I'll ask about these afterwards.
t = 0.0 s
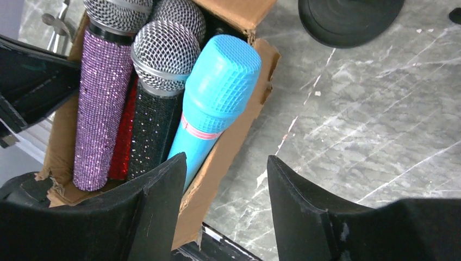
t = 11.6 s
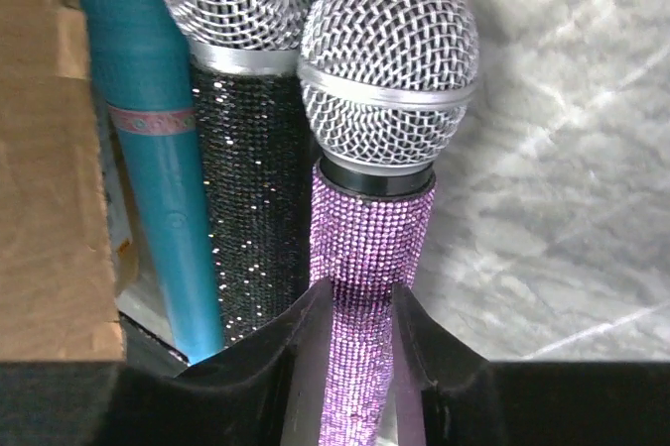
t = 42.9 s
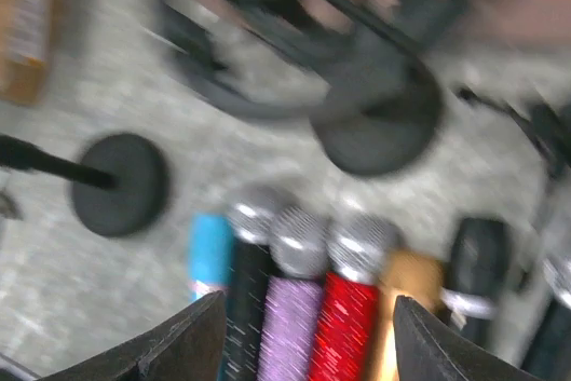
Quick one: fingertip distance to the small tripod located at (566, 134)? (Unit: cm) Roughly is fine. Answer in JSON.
{"result_cm": 21}
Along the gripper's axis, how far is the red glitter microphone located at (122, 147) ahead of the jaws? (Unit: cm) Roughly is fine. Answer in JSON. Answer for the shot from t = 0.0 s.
{"result_cm": 7}
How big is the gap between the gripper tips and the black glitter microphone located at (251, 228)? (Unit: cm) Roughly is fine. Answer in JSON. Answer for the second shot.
{"result_cm": 5}
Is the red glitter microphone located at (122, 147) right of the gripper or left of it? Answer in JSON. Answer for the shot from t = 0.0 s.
{"result": "left"}
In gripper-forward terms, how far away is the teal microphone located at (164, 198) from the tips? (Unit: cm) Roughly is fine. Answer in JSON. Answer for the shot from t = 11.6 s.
{"result_cm": 4}
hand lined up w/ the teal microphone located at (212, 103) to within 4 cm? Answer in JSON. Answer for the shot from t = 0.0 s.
{"result": true}
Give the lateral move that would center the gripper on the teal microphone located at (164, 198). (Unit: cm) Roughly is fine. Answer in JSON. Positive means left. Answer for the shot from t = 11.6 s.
{"left_cm": 8}
